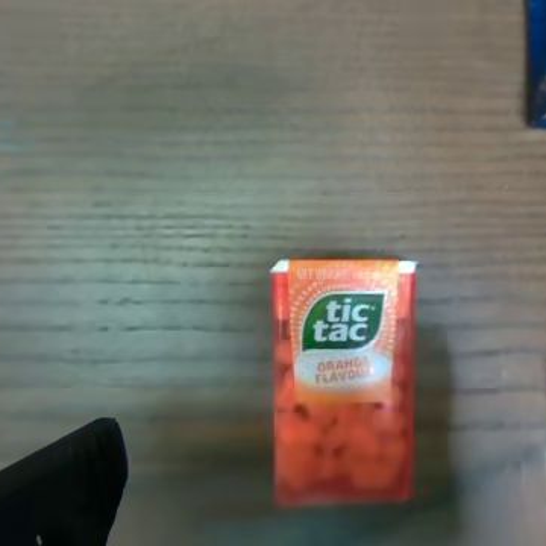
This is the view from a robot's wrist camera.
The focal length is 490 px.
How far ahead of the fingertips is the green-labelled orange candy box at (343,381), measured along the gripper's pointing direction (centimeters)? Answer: 2.7 centimeters
